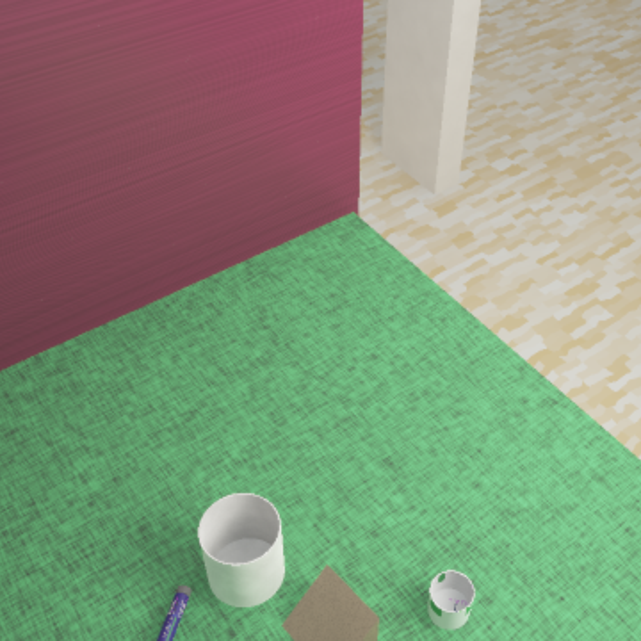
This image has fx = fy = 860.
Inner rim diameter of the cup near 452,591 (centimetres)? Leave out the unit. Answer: 4.7
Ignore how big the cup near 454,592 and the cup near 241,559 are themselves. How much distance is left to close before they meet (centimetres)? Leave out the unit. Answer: 17.0
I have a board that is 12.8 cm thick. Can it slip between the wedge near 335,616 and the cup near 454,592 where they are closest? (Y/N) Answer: N
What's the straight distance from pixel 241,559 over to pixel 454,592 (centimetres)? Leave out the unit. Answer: 25.3
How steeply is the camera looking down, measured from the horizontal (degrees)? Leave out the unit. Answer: 46
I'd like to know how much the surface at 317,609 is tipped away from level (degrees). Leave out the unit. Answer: 39
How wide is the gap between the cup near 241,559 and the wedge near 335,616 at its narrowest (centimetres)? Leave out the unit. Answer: 3.5
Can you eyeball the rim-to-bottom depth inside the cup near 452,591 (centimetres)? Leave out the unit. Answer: 3.9
